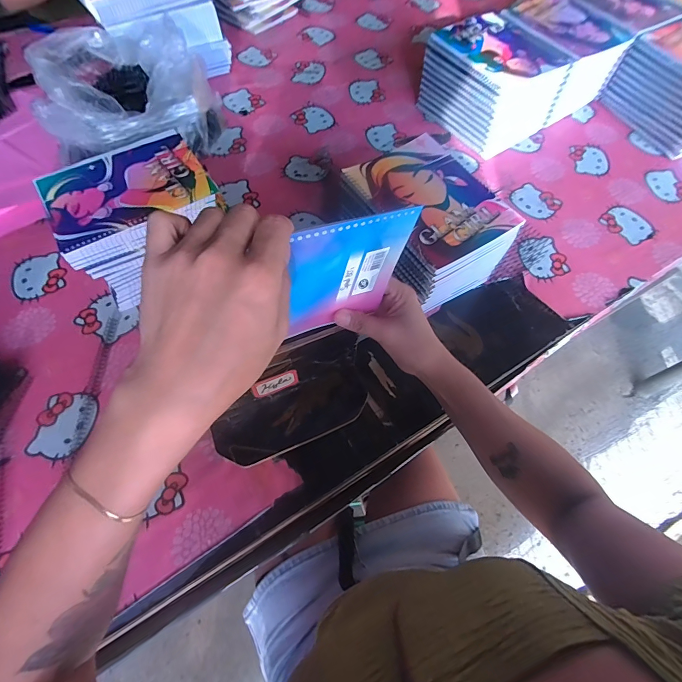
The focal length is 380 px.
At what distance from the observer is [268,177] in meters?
0.679

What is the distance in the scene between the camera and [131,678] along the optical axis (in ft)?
3.394

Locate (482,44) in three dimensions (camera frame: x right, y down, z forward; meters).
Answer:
(0.251, -0.526, 0.670)

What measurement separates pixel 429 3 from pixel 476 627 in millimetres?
1312

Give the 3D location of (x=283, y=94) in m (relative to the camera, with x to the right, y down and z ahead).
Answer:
(-0.122, -0.522, 0.798)

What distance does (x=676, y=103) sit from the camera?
0.705 meters

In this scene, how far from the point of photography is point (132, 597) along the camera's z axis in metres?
0.389

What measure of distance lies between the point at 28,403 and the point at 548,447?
625mm

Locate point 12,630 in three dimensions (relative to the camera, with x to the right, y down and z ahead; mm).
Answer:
(-179, 158, 206)

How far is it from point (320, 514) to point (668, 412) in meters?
1.708

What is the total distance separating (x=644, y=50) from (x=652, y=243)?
0.374 metres

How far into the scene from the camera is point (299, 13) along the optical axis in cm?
95.4

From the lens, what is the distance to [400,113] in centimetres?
77.6

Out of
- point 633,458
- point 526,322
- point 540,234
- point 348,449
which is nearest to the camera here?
point 348,449

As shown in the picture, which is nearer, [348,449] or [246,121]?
[348,449]

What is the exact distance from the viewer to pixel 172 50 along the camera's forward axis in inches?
25.25

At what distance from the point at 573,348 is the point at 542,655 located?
1.621m

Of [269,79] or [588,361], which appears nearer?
[269,79]

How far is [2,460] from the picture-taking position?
44.4 cm

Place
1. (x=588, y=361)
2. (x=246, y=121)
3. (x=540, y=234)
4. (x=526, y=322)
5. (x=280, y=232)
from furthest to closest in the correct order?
(x=588, y=361)
(x=246, y=121)
(x=540, y=234)
(x=526, y=322)
(x=280, y=232)

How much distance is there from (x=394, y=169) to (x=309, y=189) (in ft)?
0.643

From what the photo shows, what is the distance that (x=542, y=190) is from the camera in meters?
0.686

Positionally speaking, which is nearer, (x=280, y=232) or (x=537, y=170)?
(x=280, y=232)
